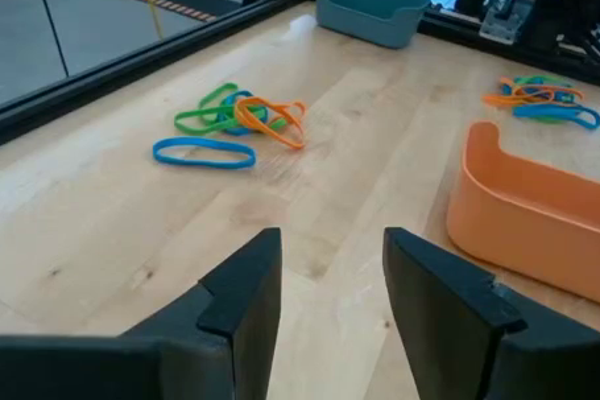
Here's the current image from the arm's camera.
**Question:** Left/right offset of the small orange plastic basket at (578,233) with respect to the end effector?
[A] 6.0 in right
[B] 6.0 in left
**Answer:** A

**Question:** how far till the fingertips are even with the small orange plastic basket at (578,233)
[A] 7.9 in
[B] 4.8 in
**Answer:** B

